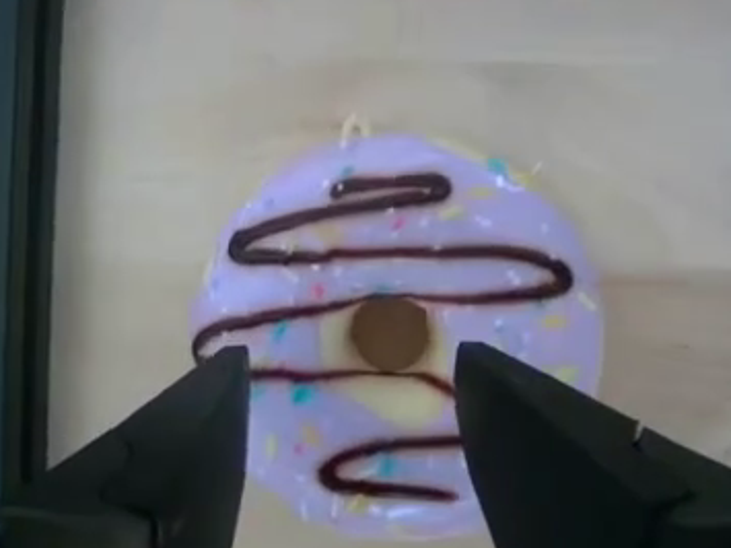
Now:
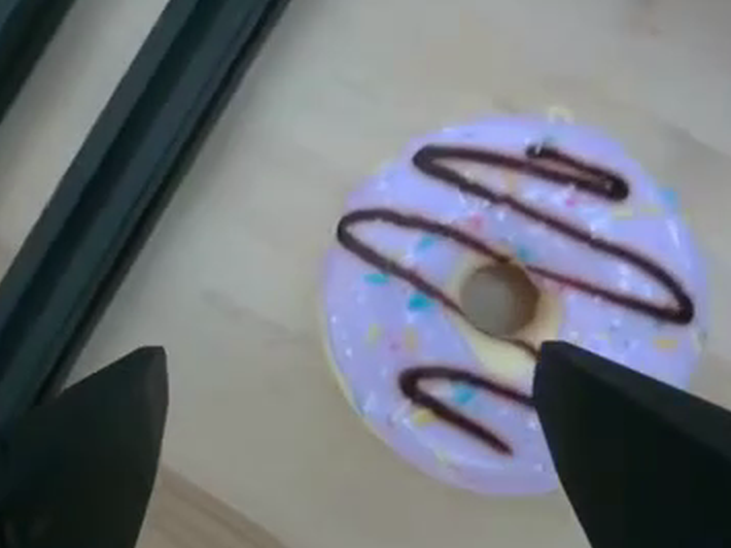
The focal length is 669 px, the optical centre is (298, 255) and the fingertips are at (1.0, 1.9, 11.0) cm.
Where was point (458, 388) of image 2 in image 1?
[378, 459]
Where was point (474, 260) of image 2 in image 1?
[339, 318]
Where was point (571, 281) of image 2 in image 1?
[438, 297]
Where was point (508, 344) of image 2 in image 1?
[411, 384]
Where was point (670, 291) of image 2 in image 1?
[537, 265]
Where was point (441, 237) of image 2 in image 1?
[291, 320]
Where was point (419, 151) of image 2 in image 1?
[230, 241]
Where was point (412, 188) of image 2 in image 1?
[241, 286]
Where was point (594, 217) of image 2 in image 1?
[426, 229]
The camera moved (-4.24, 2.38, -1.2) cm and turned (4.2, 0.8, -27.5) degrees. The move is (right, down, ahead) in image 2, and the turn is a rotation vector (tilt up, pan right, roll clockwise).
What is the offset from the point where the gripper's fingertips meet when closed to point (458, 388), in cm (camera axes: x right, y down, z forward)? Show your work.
Same point in image 1: (378, 459)
Lens distortion: small
Corrected for the turn = (378, 459) rotated by (-4.2, -0.8, 27.5) degrees = (253, 524)
Disparity in x = 253 − 458 = -205 px
Pixels from centre = 253 − 298 = -45 px
Depth = (focal length × move right − pixels from centre × move ahead) ÷ disparity = (669 × (-4.24) − (-45) × (-1.2)) ÷ (-205) = (-2836.56 − 54) ÷ (-205) = -2890.56 ÷ (-205) = 14.1 cm
Right of the camera = (x − centre x) × depth ÷ focal length = (458 − 298) × 14.1 ÷ 669 = 3.4 cm
Down from the camera = (y − centre y) × depth ÷ focal length = (388 − 255) × 14.1 ÷ 669 = 2.8 cm
From the fingertips = (right, down, depth) − fingertips = (3.4, 2.8, 14.1) − (1.0, 1.9, 11.0) = (2.4, 0.9, 3.1) cm
Between the fingers? no
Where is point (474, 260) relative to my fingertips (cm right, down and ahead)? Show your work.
Same point in image 1: (339, 318)
Lens distortion: small
Corrected for the turn = (339, 318) rotated by (-4.2, -0.8, 27.5) degrees = (285, 376)
Disparity in x = 285 − 474 = -189 px
Pixels from centre = 285 − 298 = -13 px
Depth = (focal length × move right − pixels from centre × move ahead) ÷ disparity = (669 × (-4.24) − (-13) × (-1.2)) ÷ (-189) = (-2836.56 − 15.6) ÷ (-189) = -2852.16 ÷ (-189) = 15.1 cm
Right of the camera = (x − centre x) × depth ÷ focal length = (474 − 298) × 15.1 ÷ 669 = 4.0 cm
Down from the camera = (y − centre y) × depth ÷ focal length = (260 − 255) × 15.1 ÷ 669 = 0.1 cm
From the fingertips = (right, down, depth) − fingertips = (4.0, 0.1, 15.1) − (1.0, 1.9, 11.0) = (3.0, -1.8, 4.1) cm
Between the fingers? no
